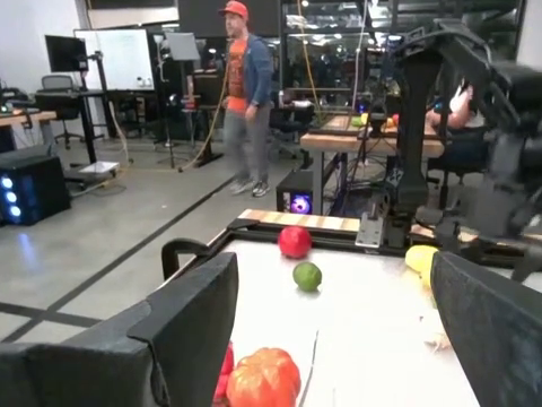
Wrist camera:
* **depth reading for the surface at (110, 260):** 2.55 m
* **Euclidean distance the surface at (138, 245) to the surface at (168, 120):** 2.84 m
* **the surface at (505, 225) depth estimate:** 0.37 m
